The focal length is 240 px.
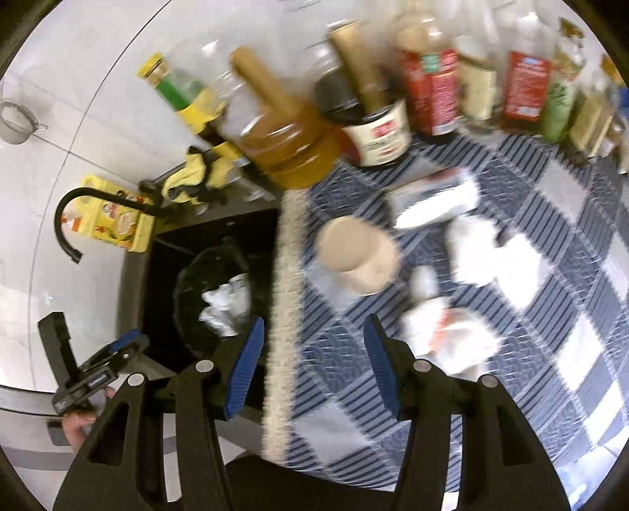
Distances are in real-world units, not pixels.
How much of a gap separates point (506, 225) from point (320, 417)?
317 millimetres

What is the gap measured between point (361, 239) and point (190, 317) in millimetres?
463

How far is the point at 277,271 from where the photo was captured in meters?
0.32

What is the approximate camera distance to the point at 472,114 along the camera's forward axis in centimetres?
20.0

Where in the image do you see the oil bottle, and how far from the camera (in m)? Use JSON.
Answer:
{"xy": [287, 145], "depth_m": 0.255}

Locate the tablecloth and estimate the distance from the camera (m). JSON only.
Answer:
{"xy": [287, 315], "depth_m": 0.301}

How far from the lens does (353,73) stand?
0.15m

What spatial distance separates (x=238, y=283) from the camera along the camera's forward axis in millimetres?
433

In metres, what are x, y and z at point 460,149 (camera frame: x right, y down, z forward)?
(0.195, -0.147, 0.248)

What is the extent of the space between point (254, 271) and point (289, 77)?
31.9 centimetres

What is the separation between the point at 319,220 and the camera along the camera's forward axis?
31.3cm

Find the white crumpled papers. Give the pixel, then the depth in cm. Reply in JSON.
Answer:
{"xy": [491, 255], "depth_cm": 18.5}

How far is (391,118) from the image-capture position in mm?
208

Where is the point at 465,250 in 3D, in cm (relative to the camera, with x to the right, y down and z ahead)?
(14.2, -1.0, 19.1)

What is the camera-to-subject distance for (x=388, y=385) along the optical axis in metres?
0.08

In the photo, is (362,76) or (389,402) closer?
(389,402)

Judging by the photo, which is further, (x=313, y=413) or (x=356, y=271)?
(x=313, y=413)

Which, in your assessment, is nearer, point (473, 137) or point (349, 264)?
point (349, 264)

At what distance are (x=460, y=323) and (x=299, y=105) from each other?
0.887ft

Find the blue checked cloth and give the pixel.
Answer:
(551, 393)

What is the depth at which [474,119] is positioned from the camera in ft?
0.67
